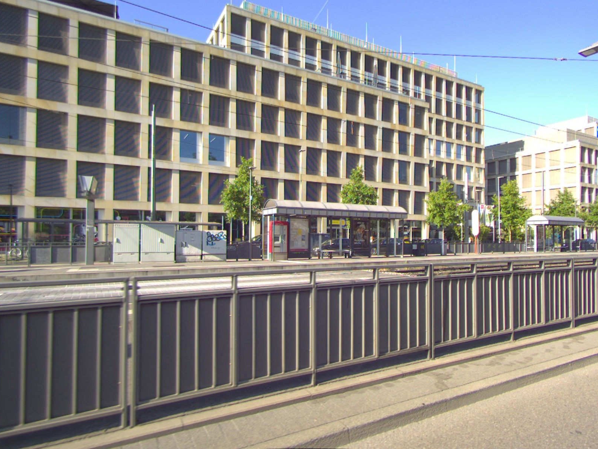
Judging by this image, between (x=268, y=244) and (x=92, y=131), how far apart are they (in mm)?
22098

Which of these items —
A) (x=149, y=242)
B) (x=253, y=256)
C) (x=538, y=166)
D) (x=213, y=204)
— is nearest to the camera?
(x=149, y=242)

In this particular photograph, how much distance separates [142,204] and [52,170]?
7075mm

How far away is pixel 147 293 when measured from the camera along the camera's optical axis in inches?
366

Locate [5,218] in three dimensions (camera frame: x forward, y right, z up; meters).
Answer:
(28.89, -22.51, 0.41)

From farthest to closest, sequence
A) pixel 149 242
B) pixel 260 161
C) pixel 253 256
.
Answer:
pixel 260 161
pixel 253 256
pixel 149 242

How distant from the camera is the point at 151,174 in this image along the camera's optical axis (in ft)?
95.0

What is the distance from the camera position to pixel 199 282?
1156cm

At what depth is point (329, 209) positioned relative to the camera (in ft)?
62.3

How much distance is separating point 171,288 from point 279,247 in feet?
30.2

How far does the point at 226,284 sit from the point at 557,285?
8.44 meters

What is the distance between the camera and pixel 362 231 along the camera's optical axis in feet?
72.1

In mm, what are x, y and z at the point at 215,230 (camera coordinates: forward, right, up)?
(17773, -4004, -283)

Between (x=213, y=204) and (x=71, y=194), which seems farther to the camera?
(x=213, y=204)

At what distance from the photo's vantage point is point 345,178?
43.5 metres

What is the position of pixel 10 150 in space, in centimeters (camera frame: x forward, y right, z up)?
(2881, -2201, 539)

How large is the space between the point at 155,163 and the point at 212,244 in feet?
63.2

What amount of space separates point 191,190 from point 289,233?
61.2ft

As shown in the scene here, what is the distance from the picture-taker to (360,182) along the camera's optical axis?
36136 millimetres

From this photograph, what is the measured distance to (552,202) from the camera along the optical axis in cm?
5481

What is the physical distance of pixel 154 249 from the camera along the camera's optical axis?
656 inches

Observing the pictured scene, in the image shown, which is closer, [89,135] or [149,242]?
[149,242]

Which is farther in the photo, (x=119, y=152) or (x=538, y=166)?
(x=538, y=166)
